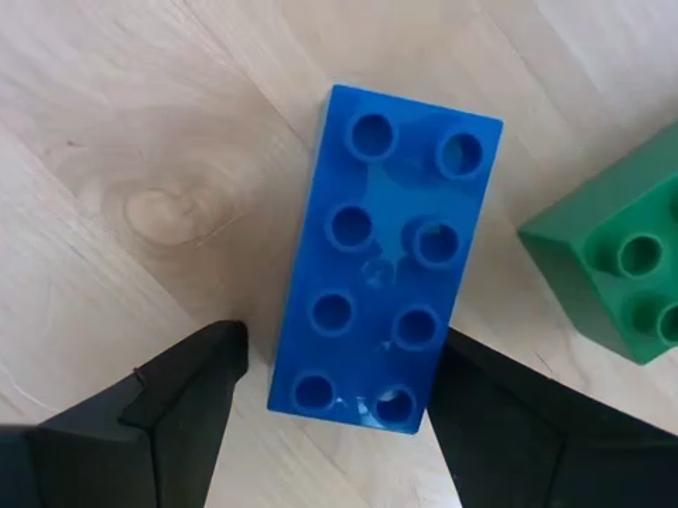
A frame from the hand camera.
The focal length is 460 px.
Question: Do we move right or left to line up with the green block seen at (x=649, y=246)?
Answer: Right.

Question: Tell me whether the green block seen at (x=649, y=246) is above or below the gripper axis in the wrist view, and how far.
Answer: 0.028 m up.

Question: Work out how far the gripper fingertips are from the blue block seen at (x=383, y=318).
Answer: 0.027 m.

